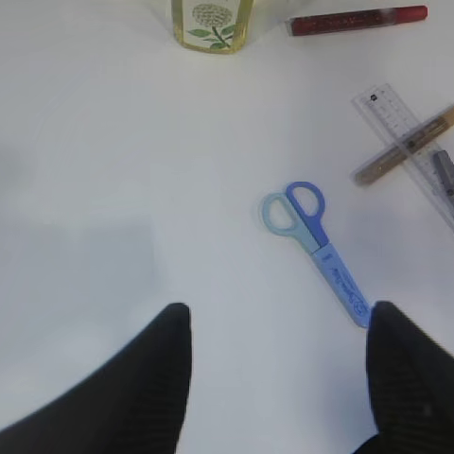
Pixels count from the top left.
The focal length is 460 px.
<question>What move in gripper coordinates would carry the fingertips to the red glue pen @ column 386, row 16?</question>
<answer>Right: 98 mm, then up: 85 mm, then forward: 354 mm.</answer>
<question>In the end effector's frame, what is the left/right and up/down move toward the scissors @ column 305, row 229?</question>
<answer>Right: 22 mm, then down: 67 mm.</answer>
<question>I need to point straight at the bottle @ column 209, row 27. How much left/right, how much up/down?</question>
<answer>Left: 52 mm, then up: 76 mm.</answer>
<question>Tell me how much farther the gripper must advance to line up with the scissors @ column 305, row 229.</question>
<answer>About 225 mm.</answer>
